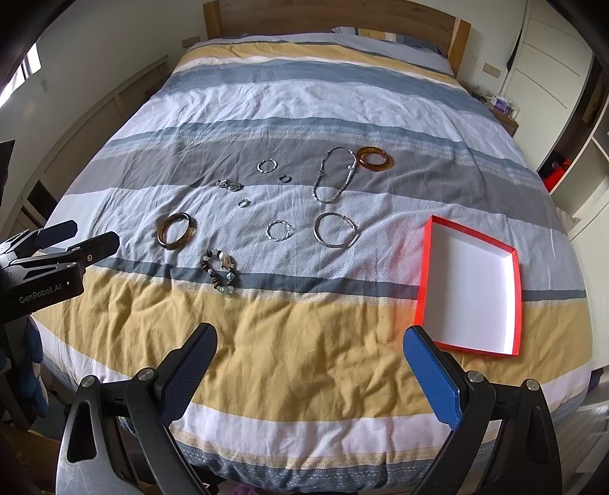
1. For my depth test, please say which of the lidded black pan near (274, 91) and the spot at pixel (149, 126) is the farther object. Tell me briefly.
There isn't a lidded black pan in this view.
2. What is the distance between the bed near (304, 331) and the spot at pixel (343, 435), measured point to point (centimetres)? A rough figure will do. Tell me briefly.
Close to 15 cm.
